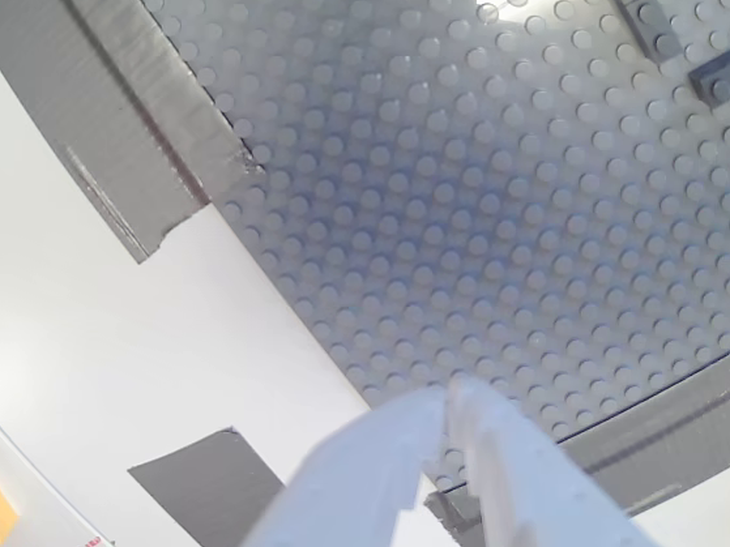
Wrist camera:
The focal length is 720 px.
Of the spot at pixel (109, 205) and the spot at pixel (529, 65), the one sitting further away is the spot at pixel (109, 205).
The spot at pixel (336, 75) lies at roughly 16.1cm from the camera.
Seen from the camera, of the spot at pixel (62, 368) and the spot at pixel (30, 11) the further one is the spot at pixel (62, 368).
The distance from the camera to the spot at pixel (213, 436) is 21.5cm.
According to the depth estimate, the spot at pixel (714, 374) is 18.7cm from the camera.
